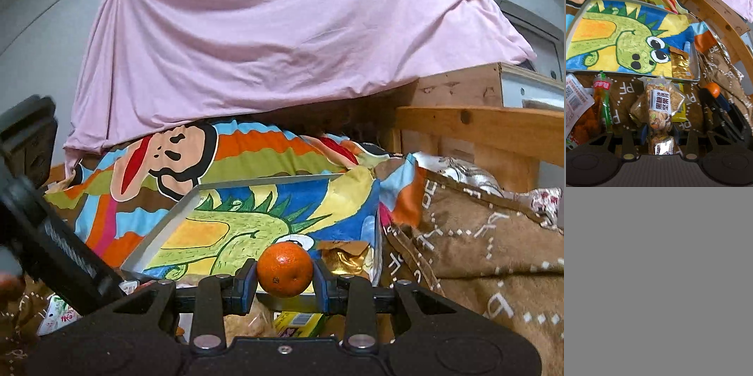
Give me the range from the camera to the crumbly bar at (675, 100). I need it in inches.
7.0 in

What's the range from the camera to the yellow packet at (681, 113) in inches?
8.8 in

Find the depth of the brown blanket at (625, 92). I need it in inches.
8.0 in

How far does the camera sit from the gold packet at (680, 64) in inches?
11.3 in

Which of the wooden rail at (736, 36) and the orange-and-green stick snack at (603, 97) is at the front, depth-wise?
the orange-and-green stick snack

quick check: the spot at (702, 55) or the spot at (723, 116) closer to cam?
the spot at (723, 116)

